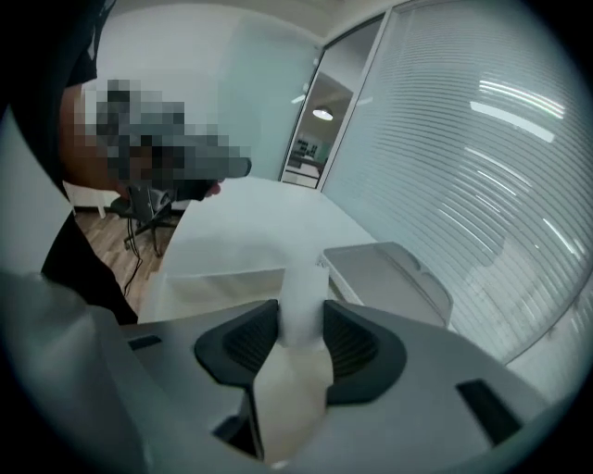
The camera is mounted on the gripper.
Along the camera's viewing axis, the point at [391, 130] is 17.3 in out.
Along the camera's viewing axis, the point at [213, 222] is 11.0 in out.
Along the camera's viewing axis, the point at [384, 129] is 18.4 in out.
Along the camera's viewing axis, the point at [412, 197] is 15.9 in out.
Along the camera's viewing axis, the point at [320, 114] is 99.7 in out.
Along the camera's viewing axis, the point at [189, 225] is 9.6 in out.
